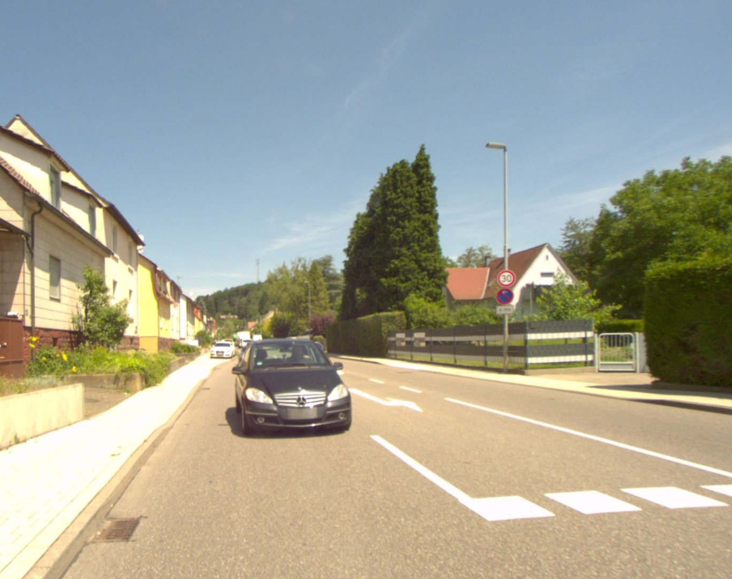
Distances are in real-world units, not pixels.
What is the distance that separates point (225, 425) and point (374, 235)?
30.3 meters

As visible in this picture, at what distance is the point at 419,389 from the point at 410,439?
7.19 metres

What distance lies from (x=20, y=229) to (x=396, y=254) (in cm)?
2628

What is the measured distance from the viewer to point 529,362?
17933mm

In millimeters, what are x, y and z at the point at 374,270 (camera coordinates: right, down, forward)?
(128, -1280, 36574)

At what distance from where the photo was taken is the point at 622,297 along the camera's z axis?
168 feet

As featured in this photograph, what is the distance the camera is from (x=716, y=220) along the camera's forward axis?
4946 cm

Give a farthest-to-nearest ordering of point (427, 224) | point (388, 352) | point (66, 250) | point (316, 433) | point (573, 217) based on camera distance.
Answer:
point (573, 217)
point (427, 224)
point (388, 352)
point (66, 250)
point (316, 433)

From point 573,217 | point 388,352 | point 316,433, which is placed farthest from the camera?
point 573,217

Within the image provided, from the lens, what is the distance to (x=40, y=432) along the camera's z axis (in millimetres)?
6085

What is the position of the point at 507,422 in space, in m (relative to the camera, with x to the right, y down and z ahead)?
(2.41, 2.45, 9.46)

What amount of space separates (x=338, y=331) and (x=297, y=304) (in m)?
33.7

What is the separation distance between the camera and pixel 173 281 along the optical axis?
43026 mm

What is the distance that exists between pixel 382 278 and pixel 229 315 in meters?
36.7

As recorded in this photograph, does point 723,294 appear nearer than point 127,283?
Yes

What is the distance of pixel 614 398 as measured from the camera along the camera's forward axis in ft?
41.3

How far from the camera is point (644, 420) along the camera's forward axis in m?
9.89

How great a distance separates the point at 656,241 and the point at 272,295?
48.9 m

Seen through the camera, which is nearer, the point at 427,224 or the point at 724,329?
the point at 724,329

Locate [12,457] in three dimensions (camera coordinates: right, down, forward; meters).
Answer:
(-4.63, 2.18, 5.27)

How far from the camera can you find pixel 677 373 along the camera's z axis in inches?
497

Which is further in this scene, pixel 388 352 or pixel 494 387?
pixel 388 352

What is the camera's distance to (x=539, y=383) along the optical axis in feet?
53.4
